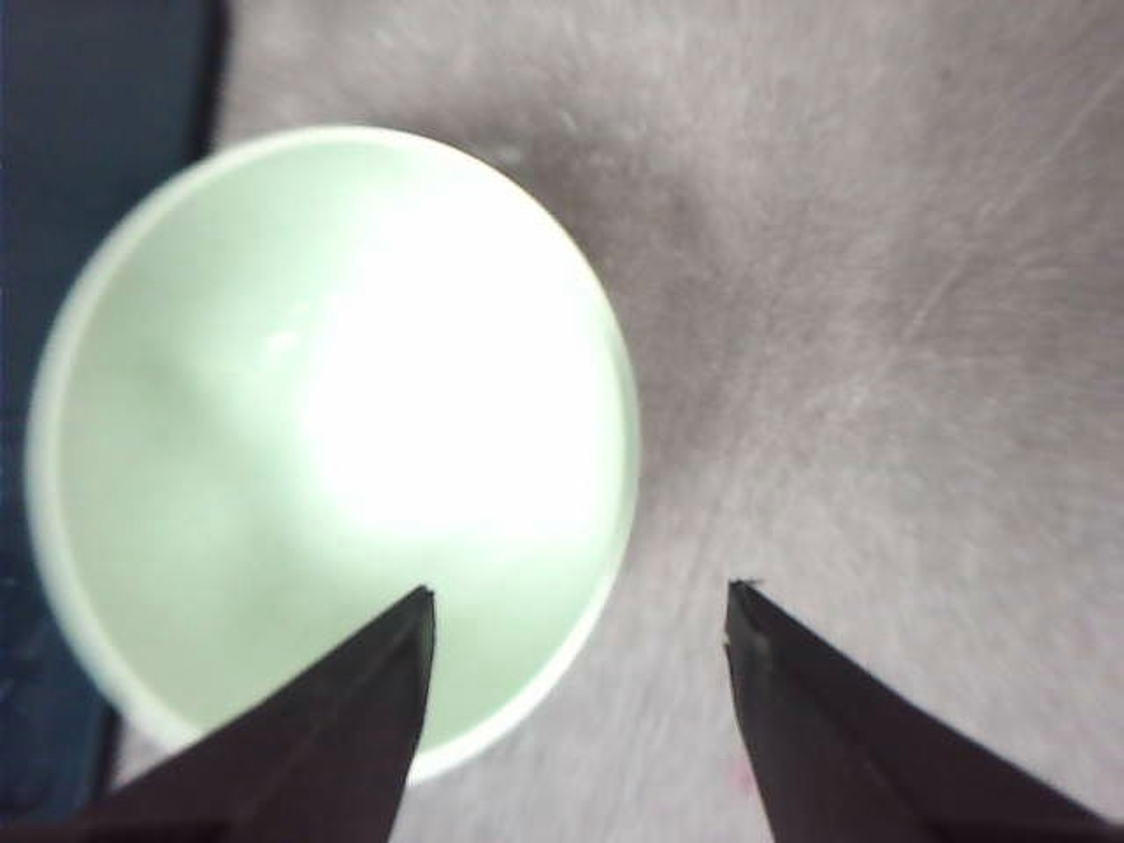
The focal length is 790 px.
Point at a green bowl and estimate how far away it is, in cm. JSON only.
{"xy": [334, 385], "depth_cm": 22.6}
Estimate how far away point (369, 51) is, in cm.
22.7
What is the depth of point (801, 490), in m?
0.200
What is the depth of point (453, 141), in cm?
22.1
